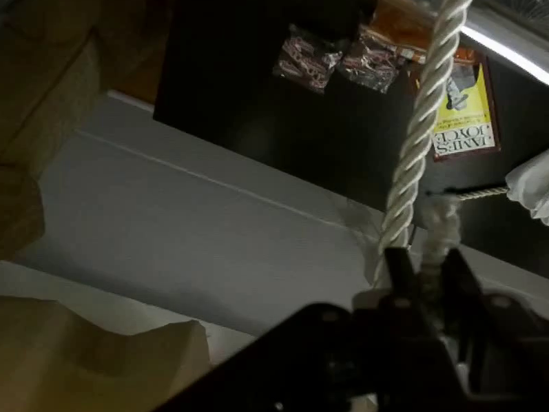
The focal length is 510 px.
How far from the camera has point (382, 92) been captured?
74.7cm

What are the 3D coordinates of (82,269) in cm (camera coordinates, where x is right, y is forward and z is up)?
(-40.4, 111.8, -13.6)

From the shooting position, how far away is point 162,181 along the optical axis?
1330mm

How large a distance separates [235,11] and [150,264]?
659 mm

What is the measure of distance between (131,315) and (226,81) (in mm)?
515

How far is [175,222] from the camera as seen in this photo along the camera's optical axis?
126.7 centimetres

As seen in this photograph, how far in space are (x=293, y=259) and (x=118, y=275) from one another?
1.411 ft

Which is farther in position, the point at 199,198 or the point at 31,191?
the point at 199,198

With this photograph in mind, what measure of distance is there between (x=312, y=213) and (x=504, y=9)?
3.966 ft

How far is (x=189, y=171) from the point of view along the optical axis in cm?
137.7

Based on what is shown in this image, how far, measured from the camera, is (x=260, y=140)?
88.4 centimetres

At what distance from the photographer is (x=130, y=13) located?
98.0cm

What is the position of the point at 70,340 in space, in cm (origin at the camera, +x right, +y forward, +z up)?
(-35.4, 92.0, -23.7)

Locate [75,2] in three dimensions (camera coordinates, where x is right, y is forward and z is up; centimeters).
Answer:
(-28.7, 78.3, 29.6)

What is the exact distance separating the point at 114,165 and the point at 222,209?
0.930 feet

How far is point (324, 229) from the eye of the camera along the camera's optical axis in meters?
1.43

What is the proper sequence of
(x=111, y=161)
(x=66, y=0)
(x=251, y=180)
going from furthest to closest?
(x=251, y=180) > (x=111, y=161) > (x=66, y=0)

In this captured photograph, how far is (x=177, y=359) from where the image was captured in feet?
2.85

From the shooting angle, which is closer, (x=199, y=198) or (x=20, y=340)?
(x=20, y=340)

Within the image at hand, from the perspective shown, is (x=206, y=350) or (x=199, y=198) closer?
(x=206, y=350)

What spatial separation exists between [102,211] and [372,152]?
26.80 inches

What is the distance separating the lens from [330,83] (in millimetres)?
755

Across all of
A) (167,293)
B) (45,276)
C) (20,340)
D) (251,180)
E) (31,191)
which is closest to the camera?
(31,191)
